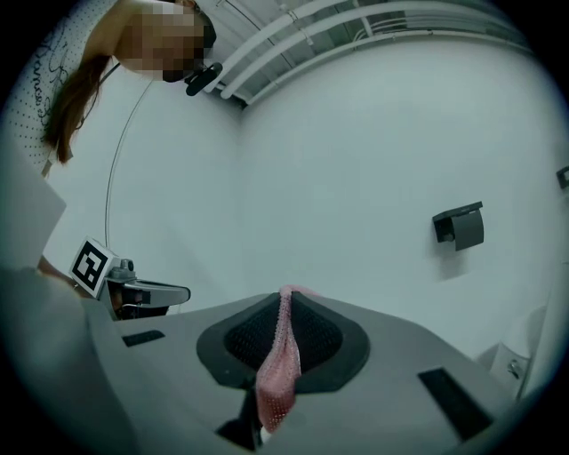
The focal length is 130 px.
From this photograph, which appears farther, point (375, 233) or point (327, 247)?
point (327, 247)

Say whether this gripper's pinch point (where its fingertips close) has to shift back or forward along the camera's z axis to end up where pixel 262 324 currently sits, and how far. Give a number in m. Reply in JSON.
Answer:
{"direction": "back", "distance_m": 0.030}

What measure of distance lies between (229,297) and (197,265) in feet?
0.929

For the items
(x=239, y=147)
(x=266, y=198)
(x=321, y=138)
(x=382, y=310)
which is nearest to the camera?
(x=382, y=310)

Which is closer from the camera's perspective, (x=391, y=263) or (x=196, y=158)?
(x=391, y=263)

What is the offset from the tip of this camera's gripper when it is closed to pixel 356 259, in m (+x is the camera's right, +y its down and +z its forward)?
(0.301, 0.082, 0.400)

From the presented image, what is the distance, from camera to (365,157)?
0.520 meters

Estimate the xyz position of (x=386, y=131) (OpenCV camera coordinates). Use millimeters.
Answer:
(474, -443, 466)

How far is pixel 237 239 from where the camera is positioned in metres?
0.919

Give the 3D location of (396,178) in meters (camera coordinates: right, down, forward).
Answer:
(0.456, -0.196, 0.440)

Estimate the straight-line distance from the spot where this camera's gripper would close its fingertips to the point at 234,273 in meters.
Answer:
0.828

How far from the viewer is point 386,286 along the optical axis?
425 mm

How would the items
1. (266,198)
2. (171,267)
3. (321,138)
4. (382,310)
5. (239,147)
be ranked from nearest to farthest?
(382,310) < (171,267) < (321,138) < (266,198) < (239,147)

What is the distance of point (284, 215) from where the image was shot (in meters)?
0.740

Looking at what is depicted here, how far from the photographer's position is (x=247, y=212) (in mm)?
916

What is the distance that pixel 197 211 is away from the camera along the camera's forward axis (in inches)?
28.44

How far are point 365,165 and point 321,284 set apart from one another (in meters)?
0.575

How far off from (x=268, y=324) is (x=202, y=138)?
48.05 inches

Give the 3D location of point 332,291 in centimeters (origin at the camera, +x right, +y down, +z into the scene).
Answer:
(21.0, 28.6, 54.2)

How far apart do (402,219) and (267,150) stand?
2.988 ft

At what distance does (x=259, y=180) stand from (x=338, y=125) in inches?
23.53

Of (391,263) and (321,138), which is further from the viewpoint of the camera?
(321,138)

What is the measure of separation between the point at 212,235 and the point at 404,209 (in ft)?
3.226

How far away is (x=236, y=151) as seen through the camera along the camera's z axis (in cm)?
110.8

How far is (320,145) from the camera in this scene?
2.163 ft

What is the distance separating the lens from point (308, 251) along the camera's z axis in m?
0.632

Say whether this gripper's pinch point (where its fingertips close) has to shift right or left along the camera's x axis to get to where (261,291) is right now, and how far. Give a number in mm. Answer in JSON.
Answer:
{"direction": "left", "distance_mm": 135}
